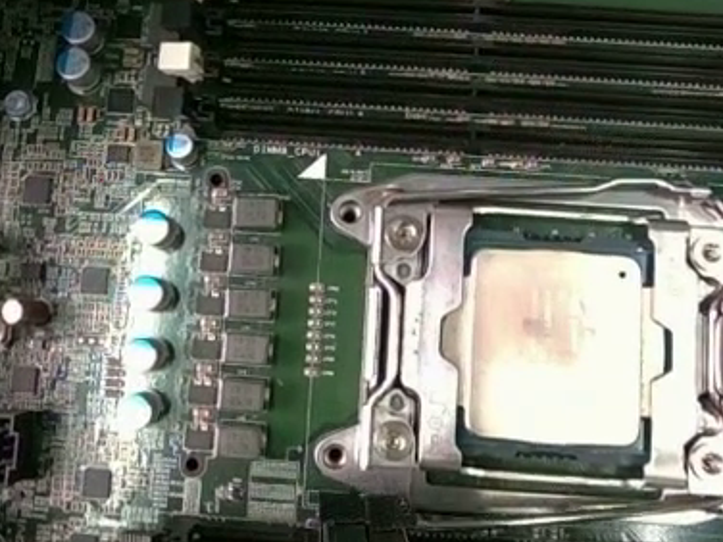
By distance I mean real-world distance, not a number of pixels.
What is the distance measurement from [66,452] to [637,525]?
5.11 inches

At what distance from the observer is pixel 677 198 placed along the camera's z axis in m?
0.179

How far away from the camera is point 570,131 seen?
18.1 centimetres

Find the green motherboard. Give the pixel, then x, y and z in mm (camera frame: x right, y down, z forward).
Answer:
[264, 531], at (-22, 58, 171)

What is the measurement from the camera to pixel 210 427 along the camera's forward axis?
0.570ft

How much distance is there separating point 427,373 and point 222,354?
0.046 metres

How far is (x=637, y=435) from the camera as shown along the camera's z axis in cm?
17.0

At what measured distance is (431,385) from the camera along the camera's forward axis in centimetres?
17.0

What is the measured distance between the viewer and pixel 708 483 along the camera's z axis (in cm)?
17.1

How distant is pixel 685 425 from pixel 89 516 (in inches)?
5.29

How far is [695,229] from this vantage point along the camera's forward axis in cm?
17.7

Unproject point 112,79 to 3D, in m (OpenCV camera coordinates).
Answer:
(-0.061, -0.047, 0.181)

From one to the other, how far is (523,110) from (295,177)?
5.7 cm

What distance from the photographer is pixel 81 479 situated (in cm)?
17.3

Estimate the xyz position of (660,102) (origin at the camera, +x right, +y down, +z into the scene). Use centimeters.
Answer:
(7.1, -4.0, 18.2)
